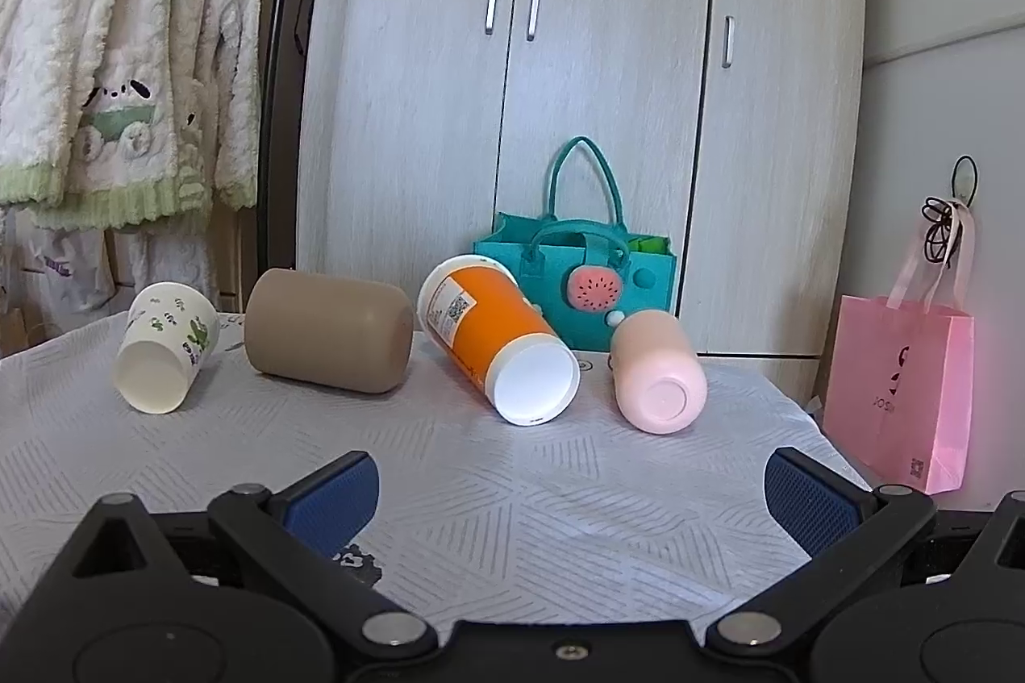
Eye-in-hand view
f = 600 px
which direction does the pink cup at pixel <658, 374> need to be dragged to reach the pink paper bag at pixel <900, 396>, right or left? right
To end up at the pink paper bag at pixel <900, 396>, does the white lid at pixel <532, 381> have to move farther from the camera or closer to it? farther
To be at the teal felt bag at pixel <586, 272>, must the pink cup at pixel <658, 374> go farther from the camera or closer to it? farther
Tell me if the pink paper bag at pixel <900, 396> is up or down from the teal felt bag at pixel <586, 272> in this photo. down
Moving the pink paper bag at pixel <900, 396> toward the white lid: is that a move to the left or to the right in this view? left
Looking at the frame, which way is the white lid from the teal felt bag at pixel <586, 272>, up or down? down
Relative to where the pink paper bag at pixel <900, 396> is, is the brown cup at pixel <344, 334> closer to the lens or farther from it? closer
